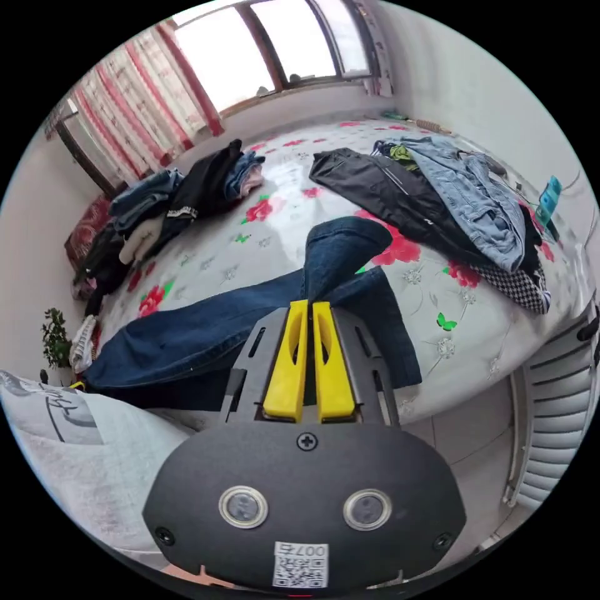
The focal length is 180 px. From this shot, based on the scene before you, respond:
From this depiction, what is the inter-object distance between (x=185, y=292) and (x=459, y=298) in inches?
24.04

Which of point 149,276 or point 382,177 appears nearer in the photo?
point 382,177

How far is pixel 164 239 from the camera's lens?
0.594 m

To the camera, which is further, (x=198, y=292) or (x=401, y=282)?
(x=198, y=292)

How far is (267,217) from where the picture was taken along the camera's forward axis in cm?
45.1

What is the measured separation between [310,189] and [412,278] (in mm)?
401

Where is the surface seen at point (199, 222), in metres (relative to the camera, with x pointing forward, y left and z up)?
(0.579, 0.403, 0.332)

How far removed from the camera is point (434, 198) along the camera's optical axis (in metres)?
0.266

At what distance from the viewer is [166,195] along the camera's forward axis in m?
0.485

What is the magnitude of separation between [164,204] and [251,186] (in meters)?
0.373

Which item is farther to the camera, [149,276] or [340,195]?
[149,276]

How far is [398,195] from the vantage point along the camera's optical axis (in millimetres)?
315

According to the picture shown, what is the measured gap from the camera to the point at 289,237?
0.390 metres

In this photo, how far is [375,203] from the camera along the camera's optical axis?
13.94 inches

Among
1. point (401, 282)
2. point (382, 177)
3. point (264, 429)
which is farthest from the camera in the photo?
point (382, 177)

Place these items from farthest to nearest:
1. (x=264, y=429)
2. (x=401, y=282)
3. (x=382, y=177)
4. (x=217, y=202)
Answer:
(x=217, y=202) > (x=382, y=177) > (x=401, y=282) > (x=264, y=429)

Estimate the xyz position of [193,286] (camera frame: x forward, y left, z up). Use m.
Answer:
(0.411, 0.286, 0.052)

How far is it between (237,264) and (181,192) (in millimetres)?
440

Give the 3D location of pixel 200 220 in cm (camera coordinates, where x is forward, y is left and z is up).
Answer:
(58.2, 40.3, 33.9)

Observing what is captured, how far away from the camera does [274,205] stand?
47.2 cm

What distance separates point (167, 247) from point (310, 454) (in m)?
0.843

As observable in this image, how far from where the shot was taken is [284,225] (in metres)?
0.415
